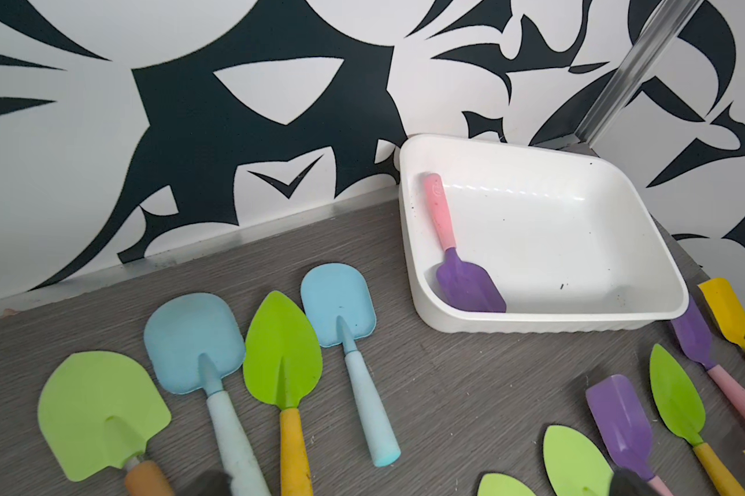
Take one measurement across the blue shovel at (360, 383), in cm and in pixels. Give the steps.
Physical span ~ 20.1 cm
Edges: (325, 264), (385, 466)
Span in the image = sqrt((385 - 325)**2 + (466 - 264)**2) = 211 px
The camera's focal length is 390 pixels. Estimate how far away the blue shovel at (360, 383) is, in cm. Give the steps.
Distance = focal length * physical span / span in the image = 390 * 20.1 / 211 = 37.2 cm
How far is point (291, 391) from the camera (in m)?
0.357
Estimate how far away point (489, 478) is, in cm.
37.0
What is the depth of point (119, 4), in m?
0.254
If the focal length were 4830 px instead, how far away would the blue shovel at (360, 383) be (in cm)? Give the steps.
Distance = focal length * physical span / span in the image = 4830 * 20.1 / 211 = 460.1 cm
